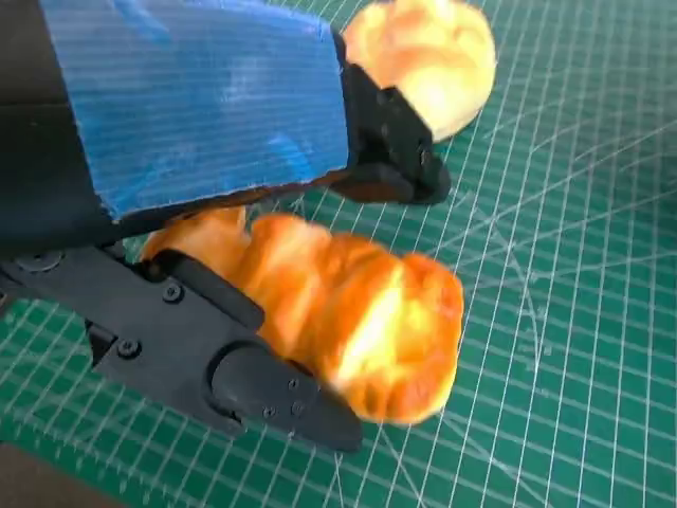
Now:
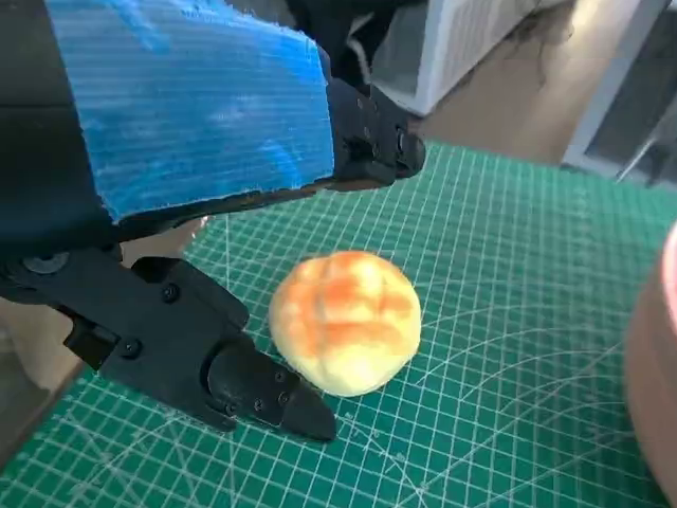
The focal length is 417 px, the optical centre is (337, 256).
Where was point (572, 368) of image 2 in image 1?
[662, 124]
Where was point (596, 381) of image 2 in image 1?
out of view
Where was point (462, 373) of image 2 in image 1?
[534, 130]
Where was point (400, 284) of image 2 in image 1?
[472, 14]
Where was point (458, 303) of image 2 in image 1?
[529, 67]
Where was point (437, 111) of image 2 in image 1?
out of view
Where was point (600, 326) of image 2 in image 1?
out of view
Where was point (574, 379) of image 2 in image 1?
[664, 133]
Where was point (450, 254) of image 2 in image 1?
[519, 21]
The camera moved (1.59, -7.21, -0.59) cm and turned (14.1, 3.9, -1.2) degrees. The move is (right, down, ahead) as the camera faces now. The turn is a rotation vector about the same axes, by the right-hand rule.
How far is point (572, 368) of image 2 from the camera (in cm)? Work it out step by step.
In image 1: (662, 124)
Lens distortion: small
Without the rotation = (662, 124) rotated by (-14.1, -3.9, 1.2) degrees = (608, 240)
Parallax in y = 240 - 368 = -128 px
Pixels from centre = 240 - 256 = -16 px
Depth = (focal length * move down - pixels from centre * move ahead) / parallax = (417 * (-7.21) - (-16) * (-0.59)) / (-128) = (-3006.57 - 9.44) / (-128) = -3016.01 / (-128) = 23.6 cm
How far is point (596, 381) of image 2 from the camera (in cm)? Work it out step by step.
In image 1: out of view, so can't triangulate
Depth ~ 22.5 cm
